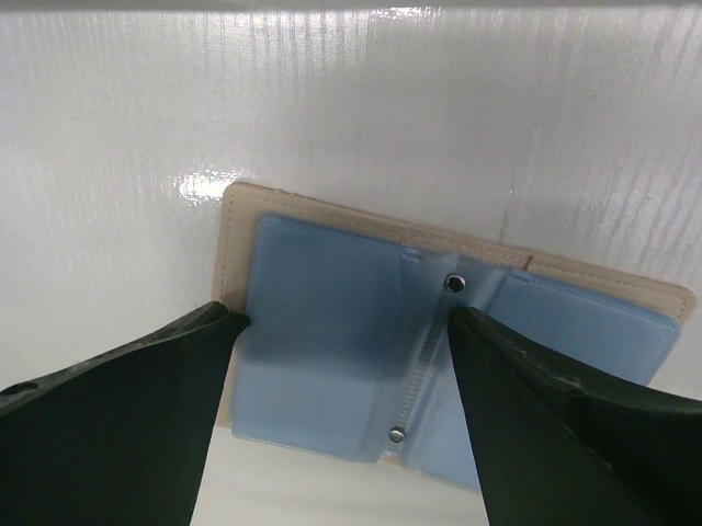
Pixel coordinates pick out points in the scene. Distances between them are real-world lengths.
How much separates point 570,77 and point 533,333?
0.268ft

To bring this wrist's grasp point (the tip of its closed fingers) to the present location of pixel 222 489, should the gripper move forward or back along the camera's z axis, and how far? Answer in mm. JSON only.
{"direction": "forward", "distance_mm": 53}

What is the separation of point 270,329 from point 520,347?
0.287ft

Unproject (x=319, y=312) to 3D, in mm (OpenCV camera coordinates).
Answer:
(-10, 18, 150)

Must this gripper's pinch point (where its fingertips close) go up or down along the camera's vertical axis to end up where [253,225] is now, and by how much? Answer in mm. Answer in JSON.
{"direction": "up", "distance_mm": 30}

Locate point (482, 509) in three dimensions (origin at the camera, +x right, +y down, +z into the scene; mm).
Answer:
(61, 114, 195)

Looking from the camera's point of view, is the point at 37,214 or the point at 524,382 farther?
the point at 37,214

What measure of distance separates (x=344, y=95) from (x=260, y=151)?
3.1 centimetres

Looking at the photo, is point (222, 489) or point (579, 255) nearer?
point (579, 255)

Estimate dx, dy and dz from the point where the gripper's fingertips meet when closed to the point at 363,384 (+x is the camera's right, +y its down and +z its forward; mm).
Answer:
(8, 28, 12)

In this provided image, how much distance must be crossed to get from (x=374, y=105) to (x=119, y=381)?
97mm

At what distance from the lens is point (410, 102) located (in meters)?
0.12

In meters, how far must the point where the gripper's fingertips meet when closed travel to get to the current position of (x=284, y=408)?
0.05

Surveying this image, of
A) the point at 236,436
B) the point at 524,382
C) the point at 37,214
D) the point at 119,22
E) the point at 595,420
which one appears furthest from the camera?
the point at 236,436

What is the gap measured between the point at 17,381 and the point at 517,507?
0.20m

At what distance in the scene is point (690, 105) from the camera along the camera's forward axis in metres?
0.12

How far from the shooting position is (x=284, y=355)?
15.9 centimetres

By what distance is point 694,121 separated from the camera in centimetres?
12.1

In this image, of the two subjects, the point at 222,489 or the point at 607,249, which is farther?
the point at 222,489

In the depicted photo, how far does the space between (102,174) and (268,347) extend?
0.08 meters

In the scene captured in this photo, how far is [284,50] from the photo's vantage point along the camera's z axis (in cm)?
12.2

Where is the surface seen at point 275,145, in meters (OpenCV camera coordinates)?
(-0.022, -0.035, 0.133)

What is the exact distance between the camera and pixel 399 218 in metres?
0.14

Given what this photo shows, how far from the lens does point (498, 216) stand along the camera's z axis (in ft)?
0.45

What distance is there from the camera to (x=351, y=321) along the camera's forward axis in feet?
0.49

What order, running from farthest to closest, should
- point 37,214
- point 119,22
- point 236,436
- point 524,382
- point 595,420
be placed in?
point 236,436 > point 37,214 > point 119,22 > point 524,382 > point 595,420

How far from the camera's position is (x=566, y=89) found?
0.12 metres
